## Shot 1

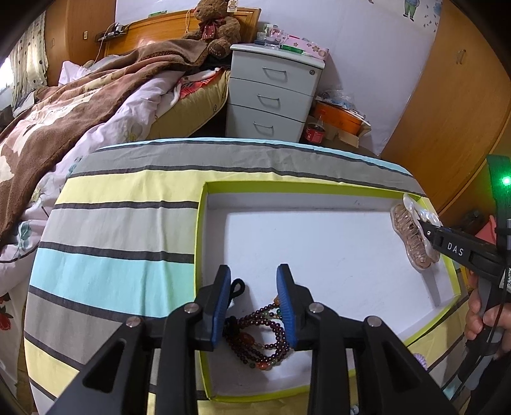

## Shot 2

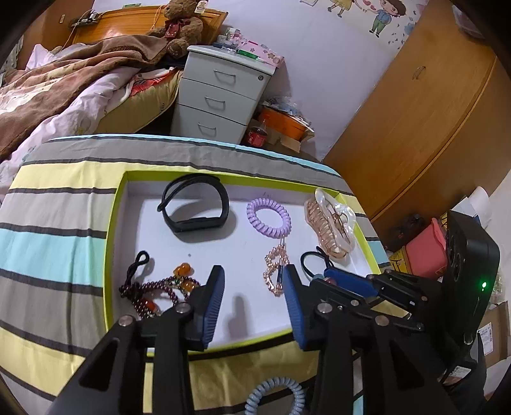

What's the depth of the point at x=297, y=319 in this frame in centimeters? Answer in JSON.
{"estimate_cm": 8.1}

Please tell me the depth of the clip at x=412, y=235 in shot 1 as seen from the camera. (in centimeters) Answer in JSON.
{"estimate_cm": 16.7}

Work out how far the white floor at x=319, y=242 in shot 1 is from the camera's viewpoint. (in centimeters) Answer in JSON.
{"estimate_cm": 16.7}

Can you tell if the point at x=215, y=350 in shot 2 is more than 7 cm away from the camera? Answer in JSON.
{"estimate": true}

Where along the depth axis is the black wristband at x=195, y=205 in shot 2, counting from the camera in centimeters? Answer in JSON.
{"estimate_cm": 19.6}

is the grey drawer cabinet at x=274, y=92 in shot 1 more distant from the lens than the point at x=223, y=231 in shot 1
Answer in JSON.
{"estimate": true}

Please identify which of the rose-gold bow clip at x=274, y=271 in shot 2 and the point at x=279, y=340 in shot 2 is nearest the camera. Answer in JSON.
{"estimate": "point at x=279, y=340 in shot 2"}

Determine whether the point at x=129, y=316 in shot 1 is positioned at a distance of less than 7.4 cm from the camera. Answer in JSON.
{"estimate": false}

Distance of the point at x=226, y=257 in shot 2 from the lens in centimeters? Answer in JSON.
{"estimate_cm": 17.6}

